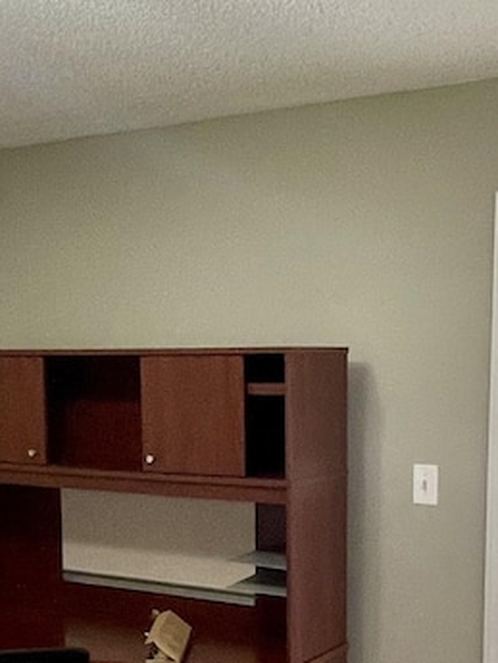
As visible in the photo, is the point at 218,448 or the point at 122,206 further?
the point at 122,206

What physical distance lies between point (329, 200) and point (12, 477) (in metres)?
1.38

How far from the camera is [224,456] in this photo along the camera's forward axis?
306 centimetres

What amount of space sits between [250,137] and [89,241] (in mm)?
751

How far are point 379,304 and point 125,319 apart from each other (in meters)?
1.00

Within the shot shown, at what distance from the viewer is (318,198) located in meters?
3.43

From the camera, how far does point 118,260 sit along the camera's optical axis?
3852 mm

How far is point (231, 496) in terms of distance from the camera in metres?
3.07

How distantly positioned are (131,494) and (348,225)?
3.77 feet

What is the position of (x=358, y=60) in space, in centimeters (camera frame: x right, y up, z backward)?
(30, 72, -297)

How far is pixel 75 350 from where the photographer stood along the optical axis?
3.34 metres

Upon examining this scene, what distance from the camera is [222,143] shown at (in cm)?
363

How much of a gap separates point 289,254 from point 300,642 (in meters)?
1.26

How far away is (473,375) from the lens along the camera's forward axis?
10.3 ft

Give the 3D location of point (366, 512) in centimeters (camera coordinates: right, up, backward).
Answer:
(38, -58, -328)

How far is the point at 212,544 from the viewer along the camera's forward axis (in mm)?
3506

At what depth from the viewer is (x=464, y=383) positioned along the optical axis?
3141mm

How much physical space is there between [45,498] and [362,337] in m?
1.41

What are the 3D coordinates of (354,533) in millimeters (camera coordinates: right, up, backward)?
(341, -650, -3298)

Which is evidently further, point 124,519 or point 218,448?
point 124,519
